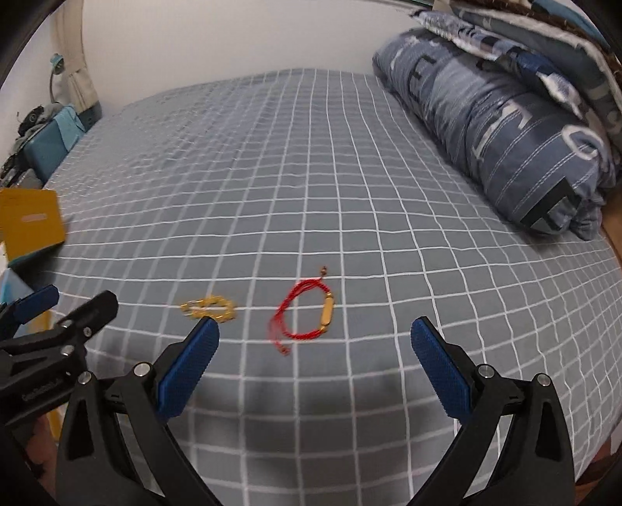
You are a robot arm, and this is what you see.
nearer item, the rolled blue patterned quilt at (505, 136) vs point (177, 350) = point (177, 350)
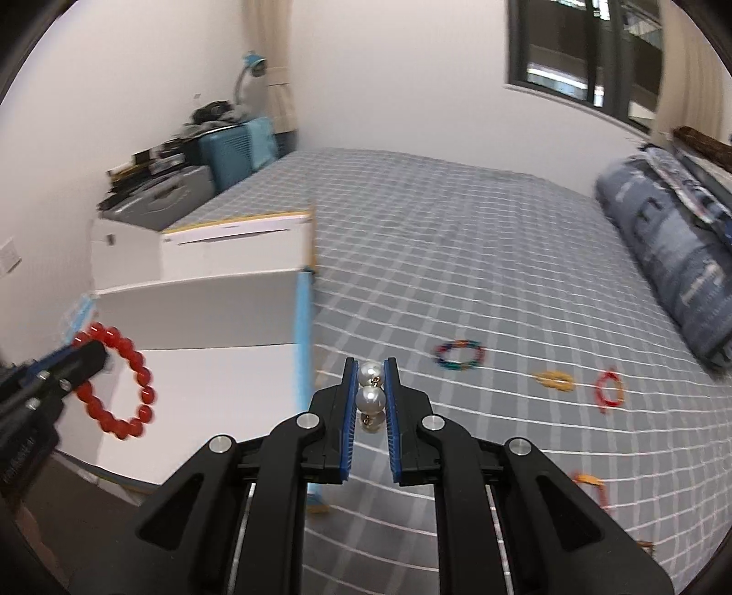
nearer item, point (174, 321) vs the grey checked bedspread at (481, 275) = point (174, 321)
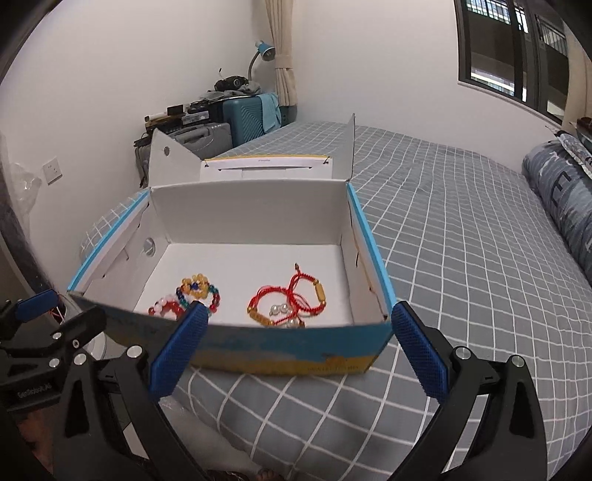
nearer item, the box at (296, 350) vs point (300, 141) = box at (296, 350)
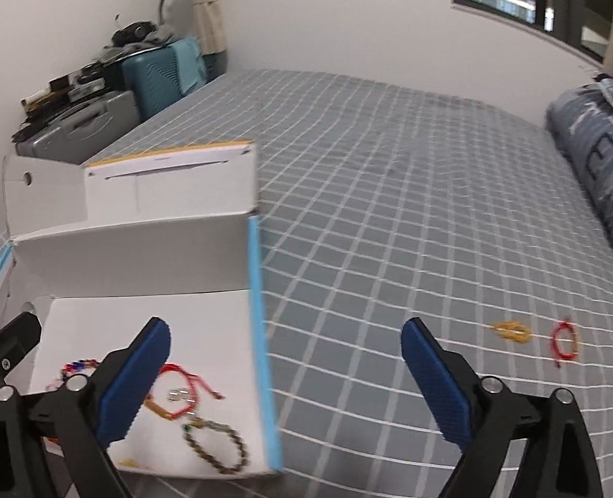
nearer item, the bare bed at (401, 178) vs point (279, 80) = bare bed at (401, 178)
